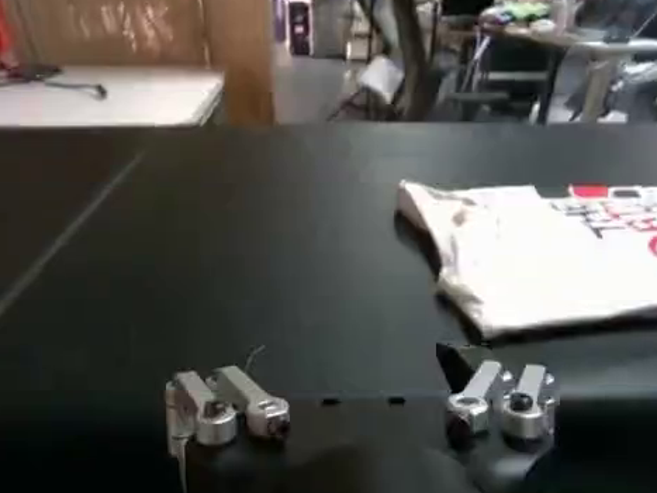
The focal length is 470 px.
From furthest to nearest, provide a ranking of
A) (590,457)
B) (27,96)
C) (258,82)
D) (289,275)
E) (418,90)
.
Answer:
1. (418,90)
2. (258,82)
3. (27,96)
4. (289,275)
5. (590,457)

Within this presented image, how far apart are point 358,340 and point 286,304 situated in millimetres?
66

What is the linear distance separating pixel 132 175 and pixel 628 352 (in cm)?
55.3

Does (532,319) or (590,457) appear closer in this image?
(590,457)

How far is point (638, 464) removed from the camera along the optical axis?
0.832 feet

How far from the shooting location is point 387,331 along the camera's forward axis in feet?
1.067

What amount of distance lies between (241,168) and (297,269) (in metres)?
0.257

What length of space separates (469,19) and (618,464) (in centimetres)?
262.3

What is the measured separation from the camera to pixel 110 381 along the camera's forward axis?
29.0 centimetres

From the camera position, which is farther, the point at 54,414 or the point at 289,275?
the point at 289,275

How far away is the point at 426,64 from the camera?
173.4cm

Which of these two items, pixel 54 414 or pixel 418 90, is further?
pixel 418 90

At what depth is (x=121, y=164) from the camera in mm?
621

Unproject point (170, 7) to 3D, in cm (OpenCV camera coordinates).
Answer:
(-45.1, -68.2, 131.8)

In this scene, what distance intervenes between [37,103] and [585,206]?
40.04 inches

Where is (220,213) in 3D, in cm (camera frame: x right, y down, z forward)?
(-11.5, -3.5, 49.2)

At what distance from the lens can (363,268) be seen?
39.4 cm

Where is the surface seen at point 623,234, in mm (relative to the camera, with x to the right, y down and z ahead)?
(255, -10, 395)

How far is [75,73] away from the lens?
4.144ft

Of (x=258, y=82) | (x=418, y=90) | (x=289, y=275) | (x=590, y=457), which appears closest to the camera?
(x=590, y=457)

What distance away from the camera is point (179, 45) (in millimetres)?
1357

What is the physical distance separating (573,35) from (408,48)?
0.653 metres

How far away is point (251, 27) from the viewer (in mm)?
1165
